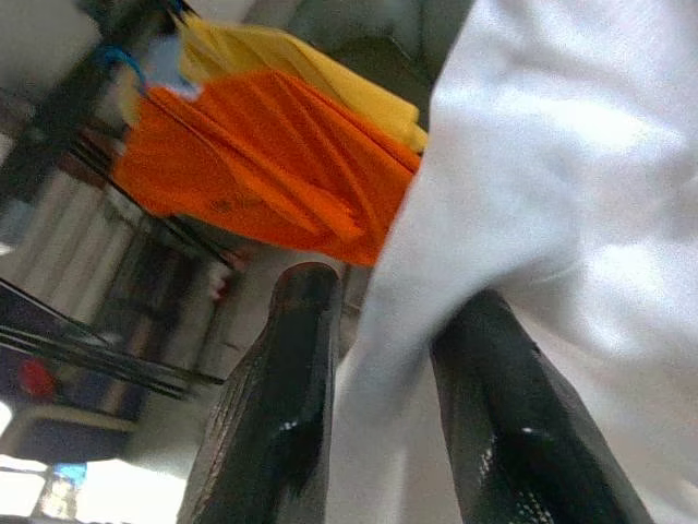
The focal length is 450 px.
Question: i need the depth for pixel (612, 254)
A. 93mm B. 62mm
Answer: A.

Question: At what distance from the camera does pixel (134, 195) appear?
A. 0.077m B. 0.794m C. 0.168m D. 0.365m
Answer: B.

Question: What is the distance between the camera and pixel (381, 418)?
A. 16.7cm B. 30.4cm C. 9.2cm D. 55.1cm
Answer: C.

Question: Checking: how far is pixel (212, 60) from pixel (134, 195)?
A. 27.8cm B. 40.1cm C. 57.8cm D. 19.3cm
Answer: A.

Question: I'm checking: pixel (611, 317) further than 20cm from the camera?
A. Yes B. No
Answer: B.

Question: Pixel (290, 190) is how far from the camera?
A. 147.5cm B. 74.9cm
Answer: B.

